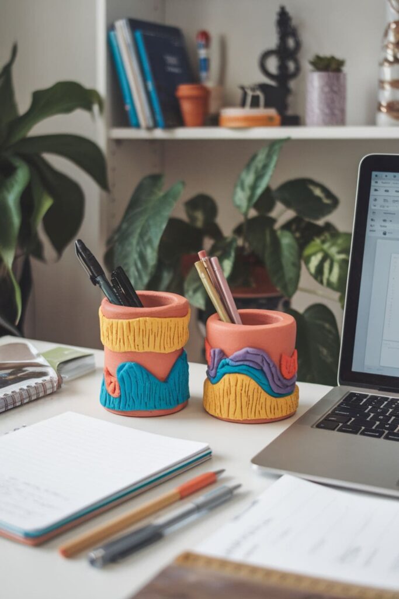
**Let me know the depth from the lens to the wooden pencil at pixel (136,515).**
roughly 86.6 cm

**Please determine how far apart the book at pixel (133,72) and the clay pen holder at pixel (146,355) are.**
roughly 76.5 cm

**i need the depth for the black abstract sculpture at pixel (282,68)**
roughly 172.4 cm

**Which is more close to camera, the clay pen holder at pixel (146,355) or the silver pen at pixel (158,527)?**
the silver pen

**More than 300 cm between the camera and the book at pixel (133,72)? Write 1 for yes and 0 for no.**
0

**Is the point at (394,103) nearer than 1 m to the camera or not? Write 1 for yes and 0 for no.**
0

